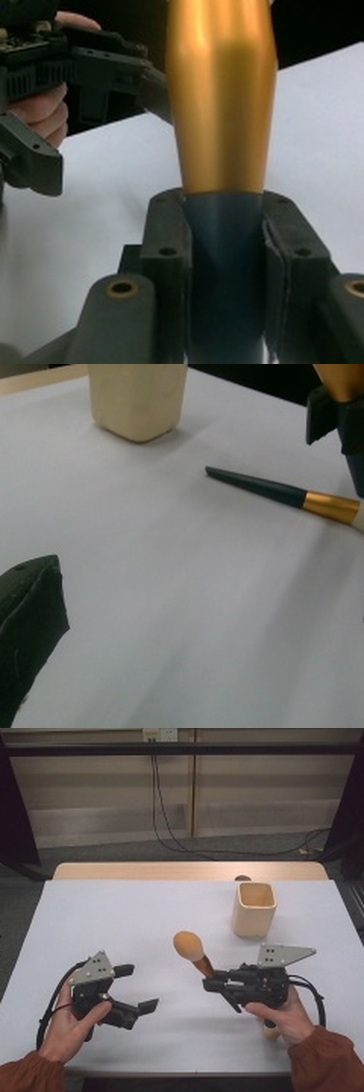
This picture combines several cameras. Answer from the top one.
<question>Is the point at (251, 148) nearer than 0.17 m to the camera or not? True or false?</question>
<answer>True</answer>
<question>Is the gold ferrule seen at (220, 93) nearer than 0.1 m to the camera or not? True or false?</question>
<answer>True</answer>
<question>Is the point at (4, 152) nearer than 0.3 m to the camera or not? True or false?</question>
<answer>True</answer>
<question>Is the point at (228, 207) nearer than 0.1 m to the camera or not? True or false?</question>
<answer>True</answer>
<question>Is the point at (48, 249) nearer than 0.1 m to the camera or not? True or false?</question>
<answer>False</answer>
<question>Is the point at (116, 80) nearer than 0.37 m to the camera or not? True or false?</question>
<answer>True</answer>
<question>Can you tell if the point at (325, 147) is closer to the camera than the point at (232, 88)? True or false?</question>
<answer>False</answer>
